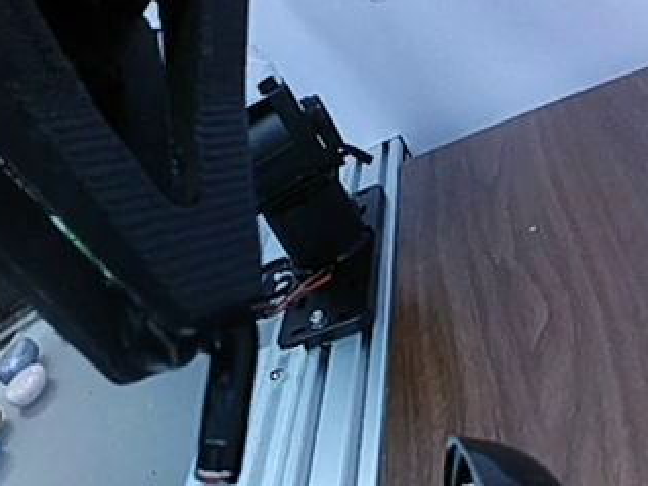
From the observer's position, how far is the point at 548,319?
0.360 m

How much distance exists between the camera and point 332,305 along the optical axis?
464 mm

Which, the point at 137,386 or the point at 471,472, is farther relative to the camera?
the point at 137,386

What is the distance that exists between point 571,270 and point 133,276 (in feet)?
1.138

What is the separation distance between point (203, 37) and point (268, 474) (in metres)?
0.305

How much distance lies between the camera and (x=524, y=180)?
503 mm

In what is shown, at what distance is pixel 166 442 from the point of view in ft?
1.457

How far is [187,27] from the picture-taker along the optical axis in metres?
0.102

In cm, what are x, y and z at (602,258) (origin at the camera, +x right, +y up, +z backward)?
(16.1, -0.6, -38.0)

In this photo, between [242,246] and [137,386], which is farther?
[137,386]

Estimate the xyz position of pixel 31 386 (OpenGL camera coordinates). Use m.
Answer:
(-0.284, -0.133, -0.620)

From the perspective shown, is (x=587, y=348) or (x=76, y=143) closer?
(x=76, y=143)

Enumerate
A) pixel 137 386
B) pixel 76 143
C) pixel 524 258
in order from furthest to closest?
pixel 137 386
pixel 524 258
pixel 76 143

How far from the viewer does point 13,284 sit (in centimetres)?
9.1

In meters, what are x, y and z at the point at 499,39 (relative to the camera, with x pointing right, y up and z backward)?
(0.163, 0.194, -0.622)

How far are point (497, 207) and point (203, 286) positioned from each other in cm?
42.9

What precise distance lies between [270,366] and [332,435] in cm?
10.0

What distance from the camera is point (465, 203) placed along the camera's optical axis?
1.702 feet

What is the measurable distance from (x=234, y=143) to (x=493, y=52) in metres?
0.585

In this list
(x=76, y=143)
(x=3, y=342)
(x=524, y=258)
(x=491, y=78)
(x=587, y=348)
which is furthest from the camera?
(x=3, y=342)

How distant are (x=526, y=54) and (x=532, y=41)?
0.013m

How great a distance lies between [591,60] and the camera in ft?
2.010

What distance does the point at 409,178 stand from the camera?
1.986 feet
